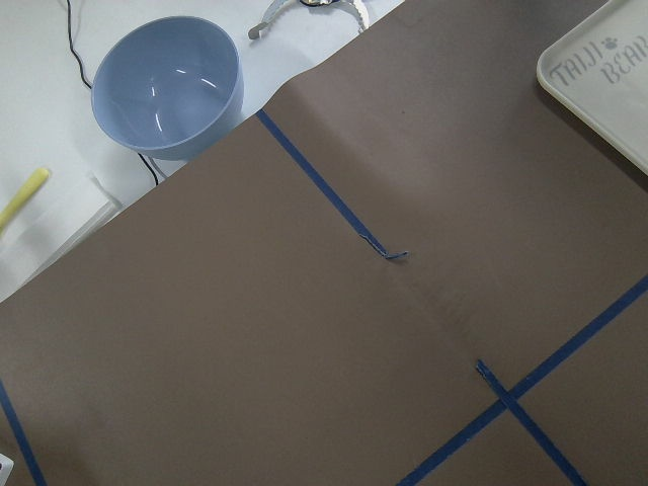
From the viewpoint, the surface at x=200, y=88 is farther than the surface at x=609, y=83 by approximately 6 inches.
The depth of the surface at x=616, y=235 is 17 inches.
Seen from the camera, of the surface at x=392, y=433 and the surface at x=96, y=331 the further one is the surface at x=96, y=331.
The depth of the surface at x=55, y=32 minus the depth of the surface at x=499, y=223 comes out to 12 inches.
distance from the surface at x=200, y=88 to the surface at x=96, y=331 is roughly 14 inches
